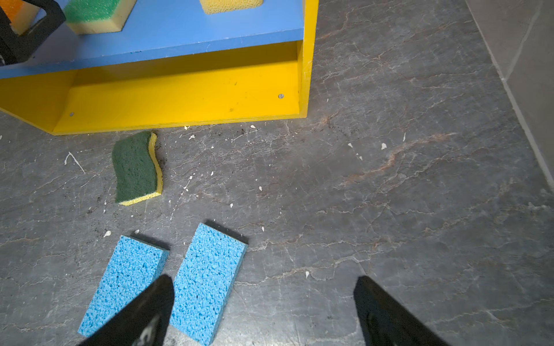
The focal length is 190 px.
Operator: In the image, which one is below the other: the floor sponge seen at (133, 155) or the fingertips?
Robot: The fingertips appear below the floor sponge seen at (133, 155) in the image.
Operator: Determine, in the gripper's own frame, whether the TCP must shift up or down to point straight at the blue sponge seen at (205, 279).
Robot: You'd move down.
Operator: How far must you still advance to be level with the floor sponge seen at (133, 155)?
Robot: Something like 24 centimeters.
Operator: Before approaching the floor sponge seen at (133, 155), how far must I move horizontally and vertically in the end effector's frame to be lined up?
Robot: Shift 23 centimeters left and 3 centimeters down.
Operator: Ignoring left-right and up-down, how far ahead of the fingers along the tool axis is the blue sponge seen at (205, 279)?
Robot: 11 centimeters more.
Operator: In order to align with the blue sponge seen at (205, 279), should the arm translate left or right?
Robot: Confirmed: left.
